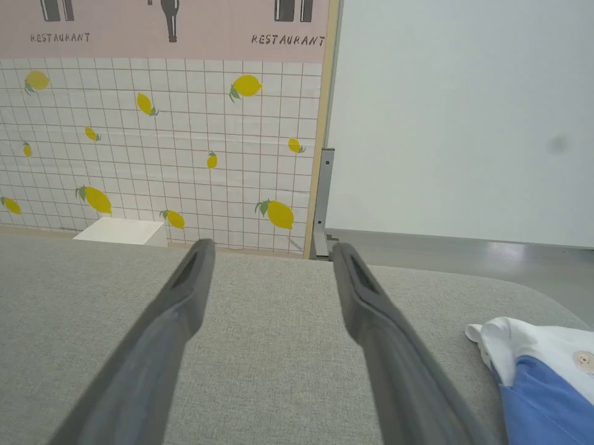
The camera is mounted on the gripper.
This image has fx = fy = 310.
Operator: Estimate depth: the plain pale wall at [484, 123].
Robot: 0.963 m
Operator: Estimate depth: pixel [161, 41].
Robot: 0.721 m
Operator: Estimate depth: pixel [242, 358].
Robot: 0.261 m
